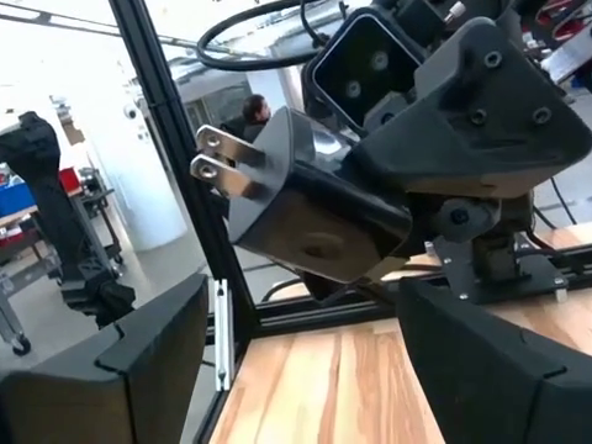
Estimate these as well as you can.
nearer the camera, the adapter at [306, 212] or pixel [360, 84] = the adapter at [306, 212]
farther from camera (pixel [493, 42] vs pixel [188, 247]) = pixel [188, 247]
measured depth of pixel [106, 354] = 6 cm
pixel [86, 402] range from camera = 5 cm
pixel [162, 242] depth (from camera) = 408 cm
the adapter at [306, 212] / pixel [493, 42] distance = 9 cm
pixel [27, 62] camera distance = 342 cm
